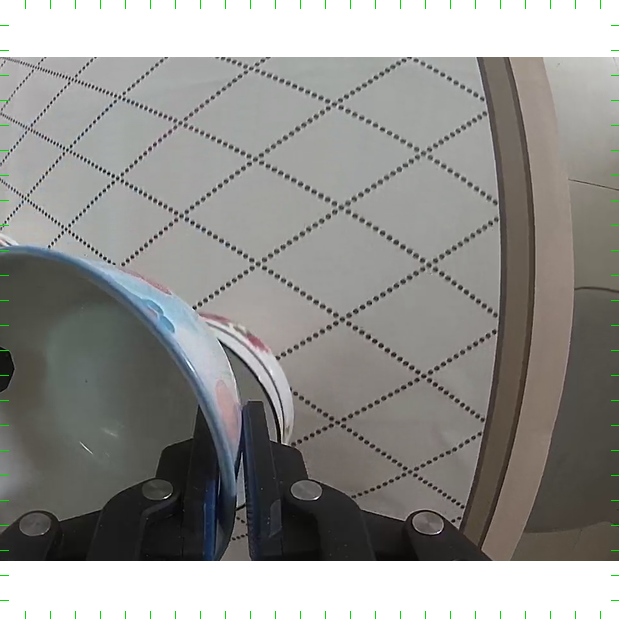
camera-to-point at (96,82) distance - 237 millimeters
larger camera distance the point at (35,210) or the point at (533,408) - the point at (35,210)
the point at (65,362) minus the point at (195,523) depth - 60 millimeters
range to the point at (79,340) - 127 millimeters
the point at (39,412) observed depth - 123 millimeters
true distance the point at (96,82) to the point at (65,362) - 237 millimeters
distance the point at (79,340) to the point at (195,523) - 92 millimeters
